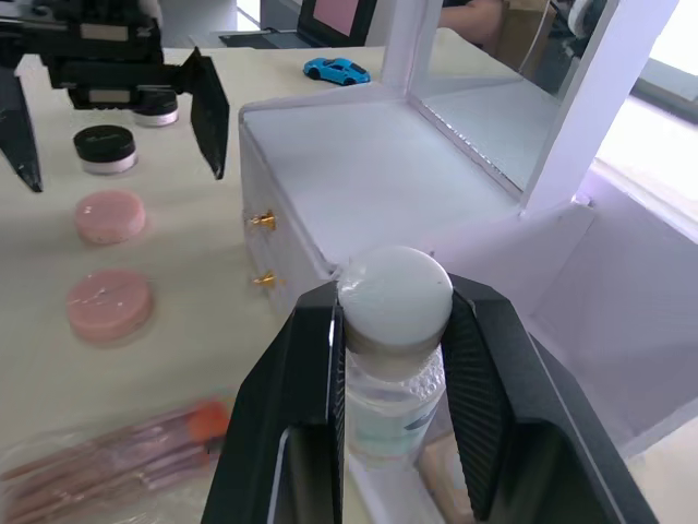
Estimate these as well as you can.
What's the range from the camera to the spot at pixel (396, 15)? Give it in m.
~0.291 metres.
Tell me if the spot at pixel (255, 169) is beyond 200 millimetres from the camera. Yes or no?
Yes.
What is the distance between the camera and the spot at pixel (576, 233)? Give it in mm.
~266 millimetres.
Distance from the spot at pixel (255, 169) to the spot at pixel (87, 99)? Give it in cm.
~9.8 centimetres.
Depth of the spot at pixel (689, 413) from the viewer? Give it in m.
~0.164 metres.
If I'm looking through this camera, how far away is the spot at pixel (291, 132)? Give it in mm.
~279 millimetres.
